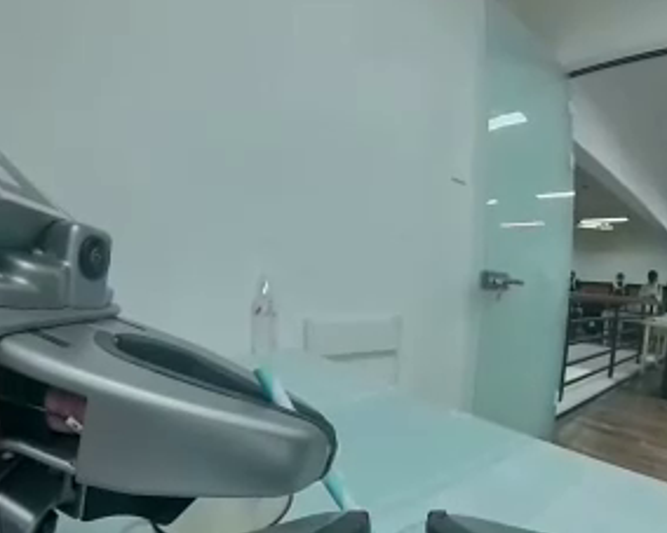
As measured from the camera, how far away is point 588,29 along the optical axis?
5.423 feet

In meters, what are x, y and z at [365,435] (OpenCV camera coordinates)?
(0.038, 0.224, 0.436)

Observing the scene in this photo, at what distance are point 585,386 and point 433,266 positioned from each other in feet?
8.589

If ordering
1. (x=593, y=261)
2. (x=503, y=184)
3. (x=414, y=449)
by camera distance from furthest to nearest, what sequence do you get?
(x=593, y=261), (x=503, y=184), (x=414, y=449)

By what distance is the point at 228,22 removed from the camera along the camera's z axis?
3.133ft

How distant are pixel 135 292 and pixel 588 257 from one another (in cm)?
428.0

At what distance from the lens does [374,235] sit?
1162 mm

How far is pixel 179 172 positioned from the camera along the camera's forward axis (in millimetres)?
899

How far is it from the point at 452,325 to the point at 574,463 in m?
1.008

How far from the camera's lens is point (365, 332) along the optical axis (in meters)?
1.127

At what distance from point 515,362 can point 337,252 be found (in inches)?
40.94

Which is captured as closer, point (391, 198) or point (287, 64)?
point (287, 64)

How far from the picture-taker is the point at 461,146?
4.471ft

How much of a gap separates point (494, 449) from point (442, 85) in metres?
1.358

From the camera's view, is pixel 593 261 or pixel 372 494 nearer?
pixel 372 494

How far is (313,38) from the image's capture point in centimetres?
107.7

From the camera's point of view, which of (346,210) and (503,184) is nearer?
(346,210)

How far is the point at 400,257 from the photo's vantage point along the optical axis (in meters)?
1.210

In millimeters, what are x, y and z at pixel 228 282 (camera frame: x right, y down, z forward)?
(-278, 39, 949)

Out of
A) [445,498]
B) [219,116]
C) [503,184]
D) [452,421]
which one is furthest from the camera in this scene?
[503,184]

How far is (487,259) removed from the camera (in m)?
1.397

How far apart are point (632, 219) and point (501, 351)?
308.8 centimetres

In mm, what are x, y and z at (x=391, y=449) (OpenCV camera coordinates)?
(67, 226, 396)
